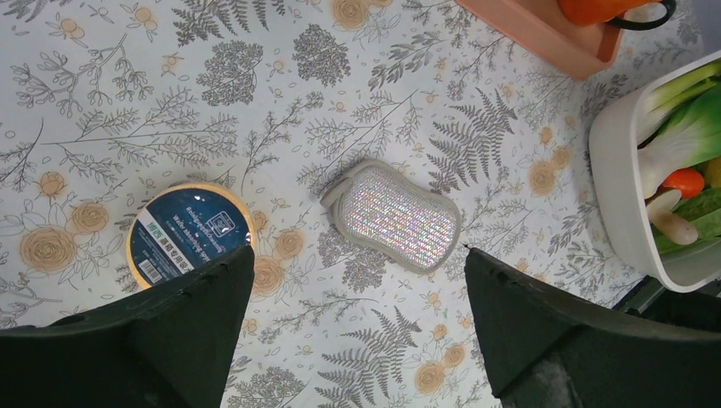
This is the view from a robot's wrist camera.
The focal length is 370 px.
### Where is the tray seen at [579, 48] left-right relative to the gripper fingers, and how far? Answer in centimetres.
right by 26.2 centimetres

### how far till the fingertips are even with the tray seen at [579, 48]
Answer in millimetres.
343 millimetres

